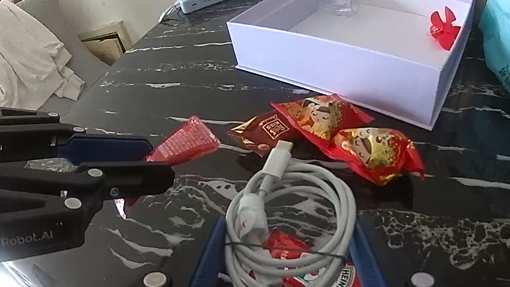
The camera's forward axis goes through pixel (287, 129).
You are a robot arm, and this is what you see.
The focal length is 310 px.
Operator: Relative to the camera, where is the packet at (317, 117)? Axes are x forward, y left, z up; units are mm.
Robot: (228, -24, 17)
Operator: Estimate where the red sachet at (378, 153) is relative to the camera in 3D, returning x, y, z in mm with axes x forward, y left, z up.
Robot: (192, -60, -9)
